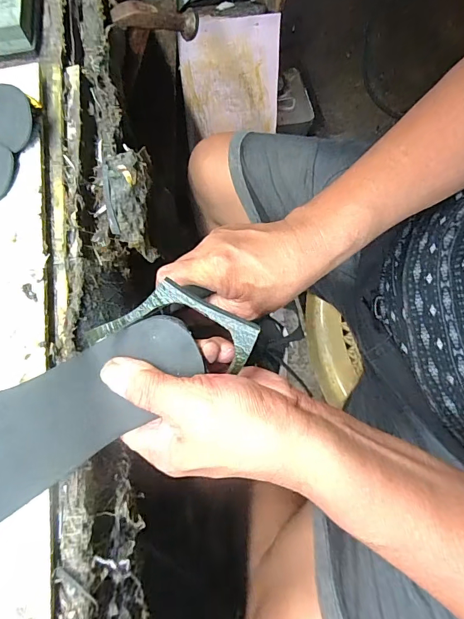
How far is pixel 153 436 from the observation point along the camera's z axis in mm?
258

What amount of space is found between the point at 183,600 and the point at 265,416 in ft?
1.86

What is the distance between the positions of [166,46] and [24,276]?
53.8 centimetres

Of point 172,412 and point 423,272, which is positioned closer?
point 172,412

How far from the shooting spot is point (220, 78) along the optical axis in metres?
0.65

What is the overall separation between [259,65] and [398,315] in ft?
1.65

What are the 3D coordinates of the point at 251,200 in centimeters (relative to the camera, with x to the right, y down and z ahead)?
(2.3, -15.4, 51.2)

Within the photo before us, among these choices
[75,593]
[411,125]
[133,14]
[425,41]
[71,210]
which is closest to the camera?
[75,593]

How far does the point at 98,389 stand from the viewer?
0.26 m

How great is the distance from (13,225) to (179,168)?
1.787 feet

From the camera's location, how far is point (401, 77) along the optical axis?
116.6 cm

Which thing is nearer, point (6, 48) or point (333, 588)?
point (6, 48)

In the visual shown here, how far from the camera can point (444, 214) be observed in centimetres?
34.0

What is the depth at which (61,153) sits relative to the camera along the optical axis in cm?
29.0

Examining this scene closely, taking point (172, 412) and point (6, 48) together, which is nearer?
point (172, 412)

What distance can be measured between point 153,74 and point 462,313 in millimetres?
605

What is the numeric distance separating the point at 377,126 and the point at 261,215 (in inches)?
31.39

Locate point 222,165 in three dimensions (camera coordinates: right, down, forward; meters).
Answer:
(-0.017, -0.204, 0.513)

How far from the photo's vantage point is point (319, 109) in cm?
110.0

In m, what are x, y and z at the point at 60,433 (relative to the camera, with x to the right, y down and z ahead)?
(-0.106, 0.071, 0.243)

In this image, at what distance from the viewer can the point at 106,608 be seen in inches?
9.84

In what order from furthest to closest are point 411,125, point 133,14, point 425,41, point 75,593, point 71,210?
point 425,41
point 133,14
point 411,125
point 71,210
point 75,593

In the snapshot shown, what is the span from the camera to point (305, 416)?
0.25m
